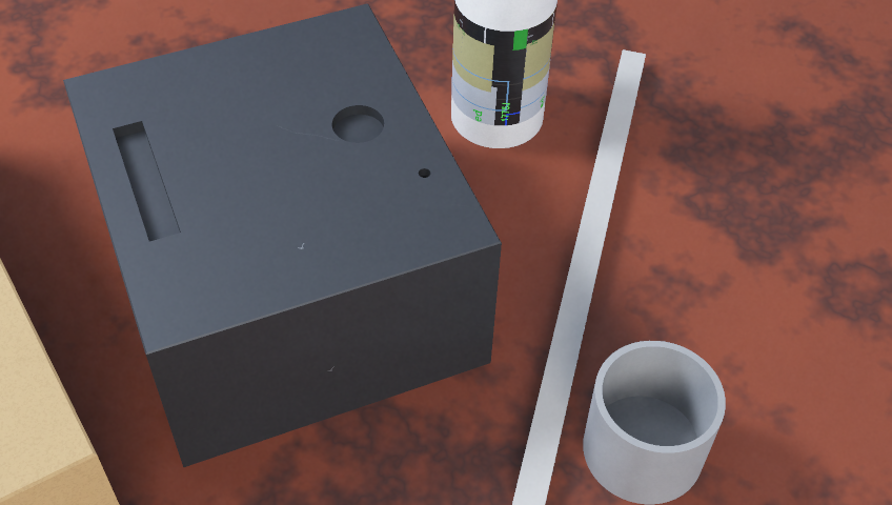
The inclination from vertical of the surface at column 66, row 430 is 90 degrees.
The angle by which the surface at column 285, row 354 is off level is 90 degrees.
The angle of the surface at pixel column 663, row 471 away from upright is 0 degrees.
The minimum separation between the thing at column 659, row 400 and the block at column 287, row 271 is 5 centimeters.
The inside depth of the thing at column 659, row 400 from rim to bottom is 3 centimeters.
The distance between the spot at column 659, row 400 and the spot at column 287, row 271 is 16 centimeters.
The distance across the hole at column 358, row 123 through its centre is 2 centimeters.
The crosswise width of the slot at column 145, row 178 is 1 centimeter.
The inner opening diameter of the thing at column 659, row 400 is 4 centimeters.
